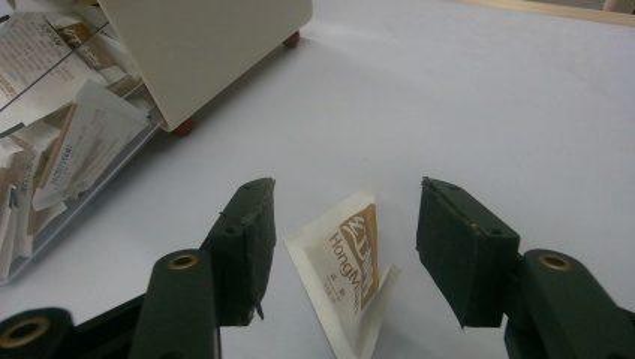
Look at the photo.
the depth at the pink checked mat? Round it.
not visible
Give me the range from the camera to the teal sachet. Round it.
teal sachet not visible
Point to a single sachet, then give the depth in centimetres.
(352, 262), 13 cm
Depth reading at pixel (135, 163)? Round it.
~20 cm
